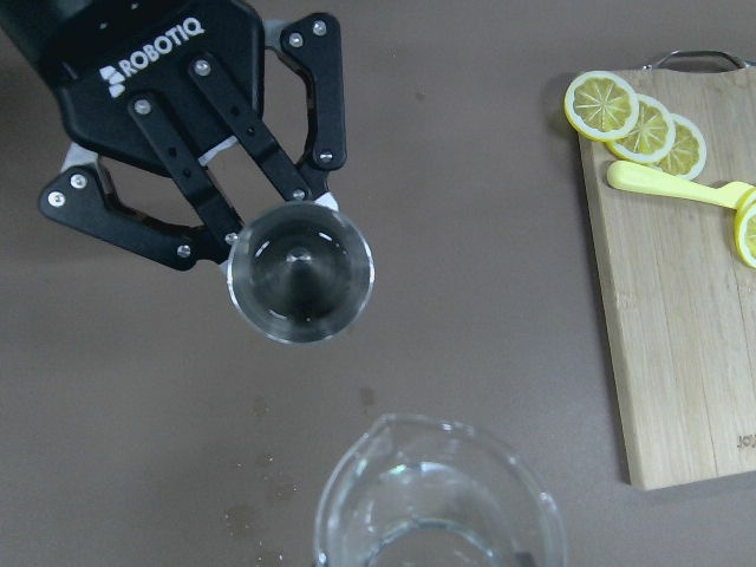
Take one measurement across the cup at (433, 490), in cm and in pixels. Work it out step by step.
Real size ~ 16.5 cm
Opposite edges: (324, 490), (543, 490)
Size in the image = 543 - 324 = 219 px
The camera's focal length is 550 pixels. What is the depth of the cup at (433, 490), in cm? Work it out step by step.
Distance = focal length * real size / size in the image = 550 * 16.5 / 219 = 41.4 cm
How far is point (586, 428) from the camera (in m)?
0.422
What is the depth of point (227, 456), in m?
0.378
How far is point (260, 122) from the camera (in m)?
0.203
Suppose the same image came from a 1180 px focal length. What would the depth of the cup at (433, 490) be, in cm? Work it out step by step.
Distance = focal length * real size / size in the image = 1180 * 16.5 / 219 = 88.9 cm
